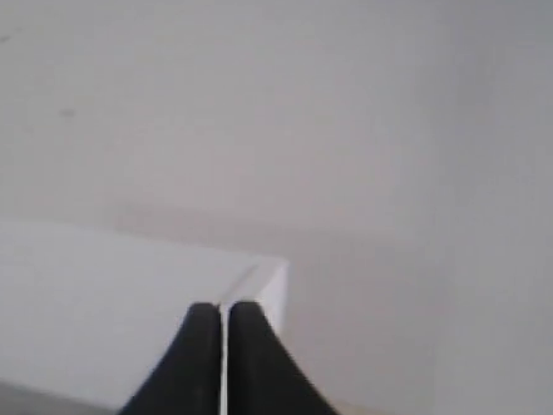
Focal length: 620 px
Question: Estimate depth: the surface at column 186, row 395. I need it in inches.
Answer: 3.3 in.

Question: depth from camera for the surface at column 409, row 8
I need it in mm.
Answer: 641 mm.

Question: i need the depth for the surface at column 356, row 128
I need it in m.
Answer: 0.689 m.

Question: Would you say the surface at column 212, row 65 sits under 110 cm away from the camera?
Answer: Yes.

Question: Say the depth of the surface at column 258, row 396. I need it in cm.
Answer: 8.3 cm.

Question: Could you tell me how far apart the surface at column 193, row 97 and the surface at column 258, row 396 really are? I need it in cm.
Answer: 67.7 cm.

